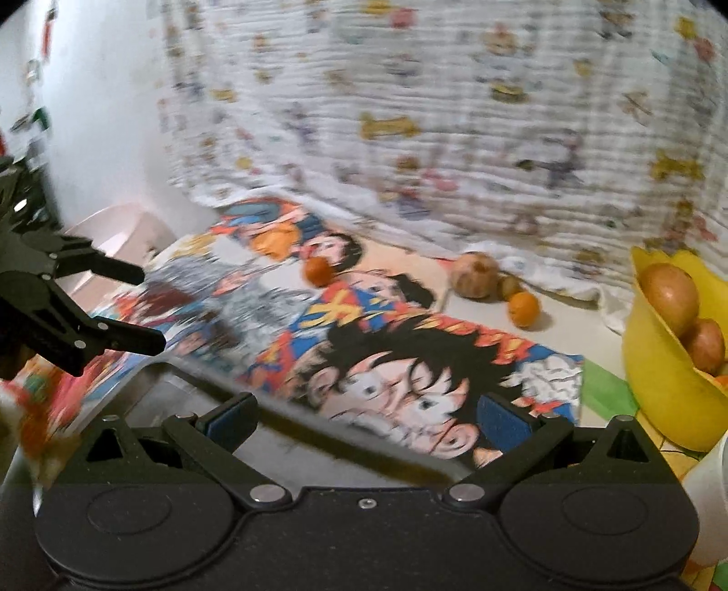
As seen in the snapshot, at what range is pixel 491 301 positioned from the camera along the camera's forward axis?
1.130ft

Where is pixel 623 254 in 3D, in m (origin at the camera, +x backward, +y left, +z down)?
(-0.285, -0.271, -0.063)

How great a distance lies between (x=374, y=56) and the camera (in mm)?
287

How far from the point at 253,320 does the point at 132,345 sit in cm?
15.0

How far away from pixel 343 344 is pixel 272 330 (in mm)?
70

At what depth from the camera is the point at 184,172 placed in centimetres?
59.8

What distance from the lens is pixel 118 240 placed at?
0.933 m

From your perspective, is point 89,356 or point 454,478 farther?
point 454,478

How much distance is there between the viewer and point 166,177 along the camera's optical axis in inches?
27.29

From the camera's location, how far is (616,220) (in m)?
0.267

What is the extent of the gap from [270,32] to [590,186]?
430mm

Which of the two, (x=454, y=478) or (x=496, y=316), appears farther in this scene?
(x=496, y=316)

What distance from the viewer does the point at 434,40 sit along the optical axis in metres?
0.251

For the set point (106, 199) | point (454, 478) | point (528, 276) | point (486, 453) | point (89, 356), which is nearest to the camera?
point (89, 356)

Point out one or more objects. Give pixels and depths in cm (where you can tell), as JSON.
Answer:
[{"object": "plain white wall", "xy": [100, 113]}, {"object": "pale pink basket", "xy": [132, 232], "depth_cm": 69.2}]

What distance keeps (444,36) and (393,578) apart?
0.378 meters

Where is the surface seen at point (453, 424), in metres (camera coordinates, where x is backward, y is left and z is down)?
(-0.236, -0.063, 0.082)

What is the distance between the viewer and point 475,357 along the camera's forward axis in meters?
0.281
